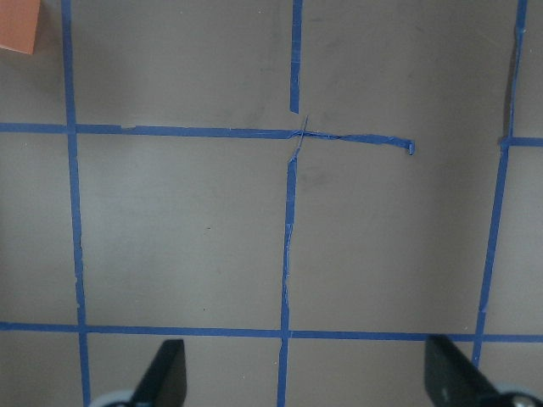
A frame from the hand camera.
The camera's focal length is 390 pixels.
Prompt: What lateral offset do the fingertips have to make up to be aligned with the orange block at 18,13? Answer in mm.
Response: 263 to the left

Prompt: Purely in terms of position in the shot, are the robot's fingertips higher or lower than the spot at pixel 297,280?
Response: lower

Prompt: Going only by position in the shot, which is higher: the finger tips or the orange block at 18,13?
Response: the orange block at 18,13

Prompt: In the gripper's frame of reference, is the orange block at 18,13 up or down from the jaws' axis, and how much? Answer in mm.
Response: 221 up

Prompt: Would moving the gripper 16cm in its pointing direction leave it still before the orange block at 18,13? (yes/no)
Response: yes

